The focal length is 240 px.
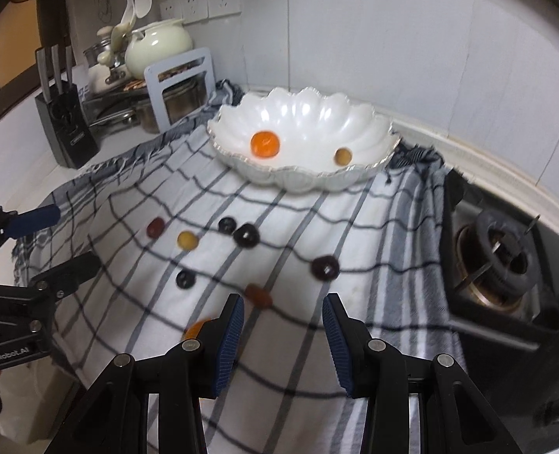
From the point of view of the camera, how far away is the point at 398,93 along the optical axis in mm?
359

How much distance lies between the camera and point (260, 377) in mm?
172

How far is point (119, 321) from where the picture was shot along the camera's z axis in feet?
0.655

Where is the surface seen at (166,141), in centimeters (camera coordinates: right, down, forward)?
(-22.1, -16.9, 41.2)

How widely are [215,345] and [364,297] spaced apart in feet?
0.569

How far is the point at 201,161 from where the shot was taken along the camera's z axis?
37.7cm

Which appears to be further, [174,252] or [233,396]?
[174,252]

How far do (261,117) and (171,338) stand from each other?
0.380 meters

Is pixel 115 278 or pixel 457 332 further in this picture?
pixel 115 278

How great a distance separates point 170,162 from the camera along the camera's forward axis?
0.373 meters

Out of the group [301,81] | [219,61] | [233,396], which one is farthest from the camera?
[219,61]

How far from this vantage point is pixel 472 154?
34.0cm

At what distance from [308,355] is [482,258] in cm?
20.6

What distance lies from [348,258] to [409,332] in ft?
0.338

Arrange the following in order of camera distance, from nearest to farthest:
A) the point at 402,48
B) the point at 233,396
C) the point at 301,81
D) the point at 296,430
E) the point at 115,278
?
the point at 296,430 < the point at 233,396 < the point at 115,278 < the point at 402,48 < the point at 301,81

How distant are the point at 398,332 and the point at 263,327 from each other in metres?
0.123

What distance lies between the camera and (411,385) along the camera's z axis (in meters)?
0.059

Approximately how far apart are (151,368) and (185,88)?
0.535 metres

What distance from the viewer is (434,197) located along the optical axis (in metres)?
0.251

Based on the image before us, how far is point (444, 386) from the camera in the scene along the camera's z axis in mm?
48

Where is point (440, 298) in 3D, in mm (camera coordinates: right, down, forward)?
(140, 61, 168)

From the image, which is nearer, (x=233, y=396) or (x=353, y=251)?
(x=233, y=396)

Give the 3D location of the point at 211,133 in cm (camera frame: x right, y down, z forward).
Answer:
(-9.7, -13.3, 31.3)
